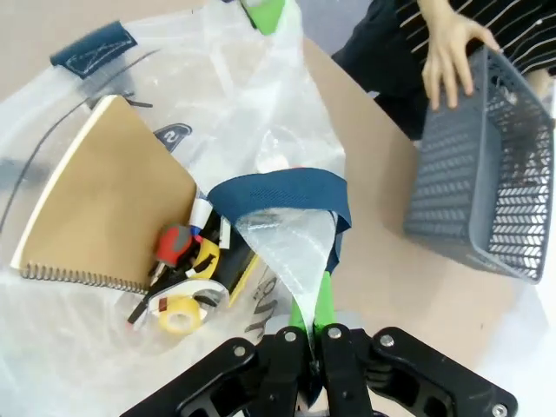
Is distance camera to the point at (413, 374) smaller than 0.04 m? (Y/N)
N
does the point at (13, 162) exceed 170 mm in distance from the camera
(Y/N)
Y
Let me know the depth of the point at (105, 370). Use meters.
about 0.32 m
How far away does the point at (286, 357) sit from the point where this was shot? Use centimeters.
about 10 cm
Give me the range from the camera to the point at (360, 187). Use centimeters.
about 43 cm
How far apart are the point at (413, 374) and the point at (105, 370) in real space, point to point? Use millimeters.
about 372 mm
